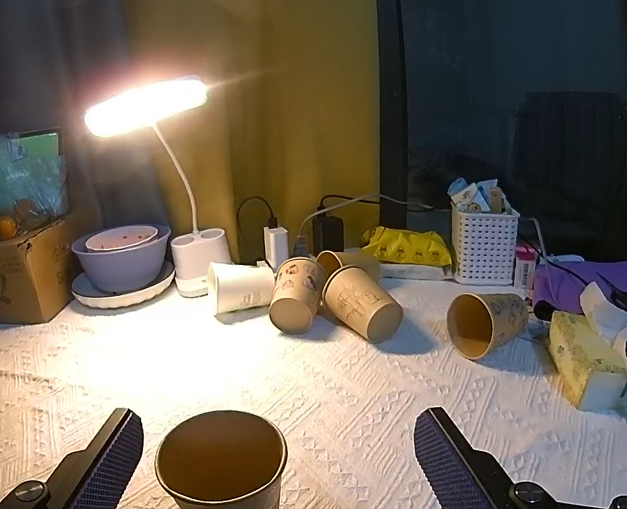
Which is further into the scene, the spot at (353, 390) or the spot at (229, 323)? Reply in plain English.
Between the spot at (353, 390) and the spot at (229, 323), the one lying at greater depth is the spot at (229, 323).
How far off is the spot at (592, 312) from whoever took this picture? Use cm. Reply in plain English.
Judging by eye, the spot at (592, 312) is 33.4 centimeters from the camera.
Depth reading at the spot at (76, 93)? Use cm. Reply in plain English.
The spot at (76, 93) sits 55.8 centimeters from the camera.
Which one is closer up, the spot at (32, 57) or the spot at (23, 253)? Reply in plain English.
Measured from the camera, the closer of the spot at (32, 57) and the spot at (23, 253) is the spot at (23, 253).
what is distance between the spot at (32, 57) and the spot at (353, 390)
Use cm. Reply in plain English.
The estimated distance from the spot at (353, 390) to the spot at (32, 57) is 75.3 centimeters.
